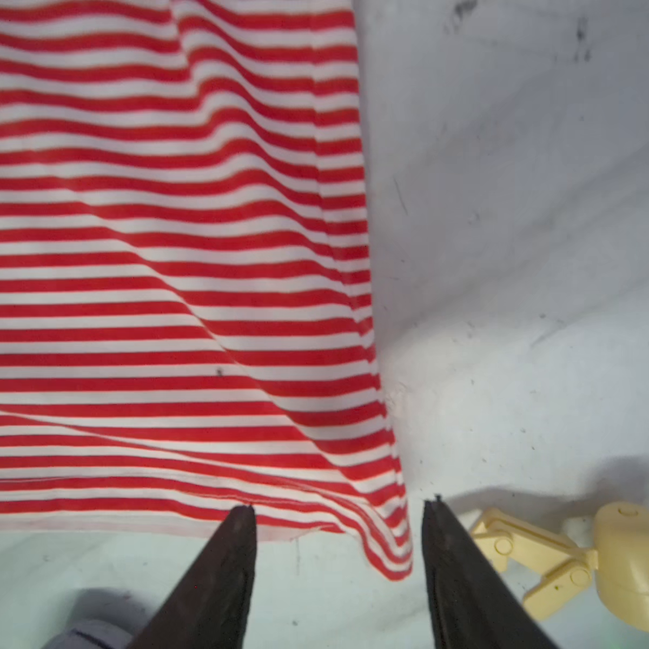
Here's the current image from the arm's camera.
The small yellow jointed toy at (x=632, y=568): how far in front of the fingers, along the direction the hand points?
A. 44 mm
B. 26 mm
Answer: B.
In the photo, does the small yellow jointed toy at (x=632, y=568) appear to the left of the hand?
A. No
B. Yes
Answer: A.
